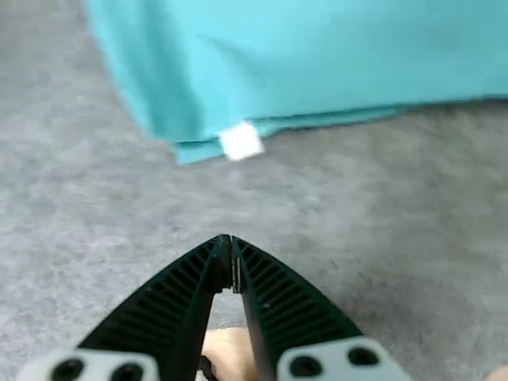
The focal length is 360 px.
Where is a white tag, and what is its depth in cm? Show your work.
Position in the image: (240, 141)
Edge pixels: (222, 148), (258, 134)
Apparent span = √((258 − 222)² + (148 − 134)²) = 39 px
Physical span ≈ 1.7 cm
Distance from the camera = focal length × physical span / apparent span = 360 × 1.7 / 39 = 15.7 cm
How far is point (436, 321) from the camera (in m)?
0.207
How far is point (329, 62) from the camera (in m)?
0.147
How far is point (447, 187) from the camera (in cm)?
17.7
